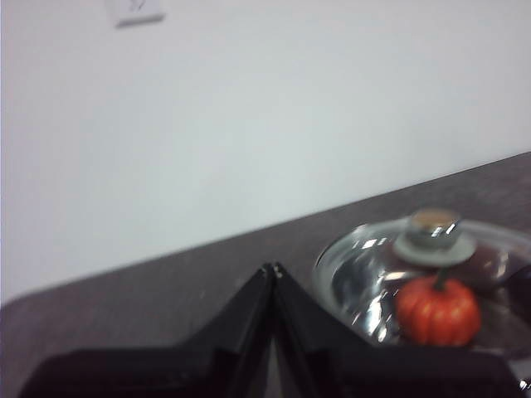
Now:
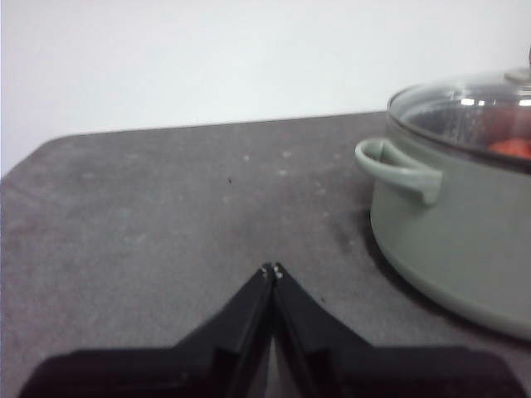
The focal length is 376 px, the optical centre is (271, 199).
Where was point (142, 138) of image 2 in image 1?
[98, 289]
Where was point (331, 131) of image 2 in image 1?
[275, 248]
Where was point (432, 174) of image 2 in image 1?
hidden
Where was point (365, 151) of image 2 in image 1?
hidden
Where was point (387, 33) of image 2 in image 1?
[304, 154]
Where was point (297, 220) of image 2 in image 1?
hidden
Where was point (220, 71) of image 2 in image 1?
[165, 211]
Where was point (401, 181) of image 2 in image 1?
hidden
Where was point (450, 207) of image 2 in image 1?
hidden
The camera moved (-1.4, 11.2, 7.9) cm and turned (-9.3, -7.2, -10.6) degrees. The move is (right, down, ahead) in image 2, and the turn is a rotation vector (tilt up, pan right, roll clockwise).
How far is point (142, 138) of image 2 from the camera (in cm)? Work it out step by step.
Same point in image 1: (98, 289)
Lens distortion: small
Corrected for the turn = (98, 289) rotated by (9.3, 7.2, 10.6) degrees = (148, 197)
Shift in y = 197 - 138 = 59 px
Pixels from centre = 197 - 199 = -2 px
Depth = (focal length × move down - pixels from centre × move ahead) / shift = (376 × 11.2 - (-2) × 7.9) / 59 = (4211.2 - (-15.8)) / 59 = 4227 / 59 = 71.6 cm
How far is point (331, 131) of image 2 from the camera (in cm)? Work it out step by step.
Same point in image 1: (275, 248)
Lens distortion: small
Corrected for the turn = (275, 248) rotated by (9.3, 7.2, 10.6) degrees = (319, 191)
Shift in y = 191 - 131 = 60 px
Pixels from centre = 191 - 199 = -8 px
Depth = (focal length × move down - pixels from centre × move ahead) / shift = (376 × 11.2 - (-8) × 7.9) / 60 = (4211.2 - (-63.2)) / 60 = 4274.4 / 60 = 71.2 cm
